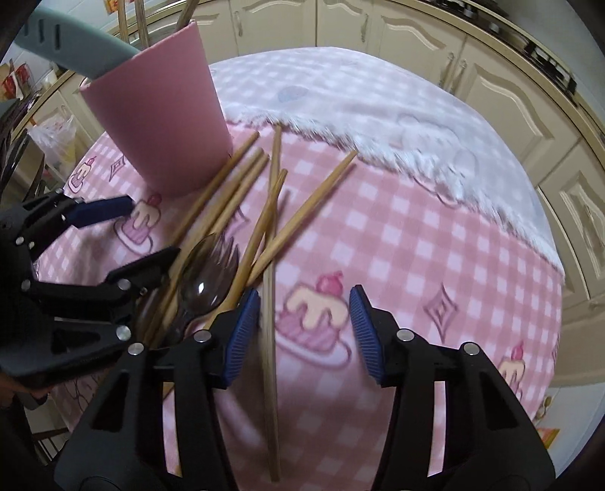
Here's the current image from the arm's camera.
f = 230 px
[request] Checking: how far is point column 205, row 350 from my camera right now, in cm? Answer in a sentence.
[reply] I'd say 6.8 cm.
[request] is point column 283, row 248 closer than 11 cm to the camera
[reply] No
[request] Need the closer of point column 317, row 260 and point column 453, row 131 to the camera. Answer in a sentence.
[reply] Point column 317, row 260 is nearer the lens.
[request] Tell me how far into the scene point column 183, row 180 sits, measured from the camera. Measure in cm. Tell me briefly.
[reply] Approximately 14.6 cm.
